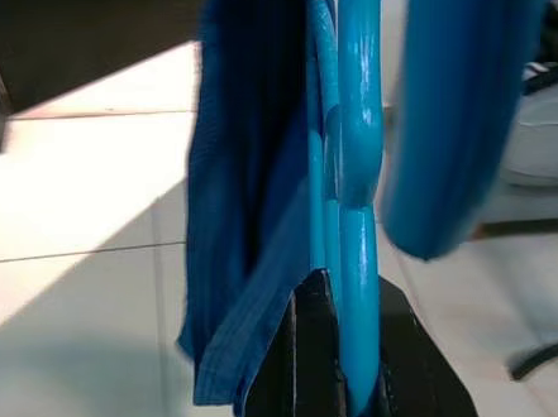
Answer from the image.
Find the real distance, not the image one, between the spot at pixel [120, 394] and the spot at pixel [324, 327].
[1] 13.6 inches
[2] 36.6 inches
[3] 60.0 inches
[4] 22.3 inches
[2]
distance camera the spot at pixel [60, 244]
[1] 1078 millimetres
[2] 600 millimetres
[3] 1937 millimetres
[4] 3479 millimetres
[1]
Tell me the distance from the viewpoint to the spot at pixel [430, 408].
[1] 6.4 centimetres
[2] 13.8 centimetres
[1]
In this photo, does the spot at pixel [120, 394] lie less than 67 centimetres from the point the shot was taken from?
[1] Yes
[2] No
[2]
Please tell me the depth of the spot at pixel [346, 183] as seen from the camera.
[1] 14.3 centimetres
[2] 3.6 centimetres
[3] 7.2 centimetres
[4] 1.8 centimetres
[3]
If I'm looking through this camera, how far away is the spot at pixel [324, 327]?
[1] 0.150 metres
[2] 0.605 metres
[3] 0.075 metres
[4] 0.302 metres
[3]
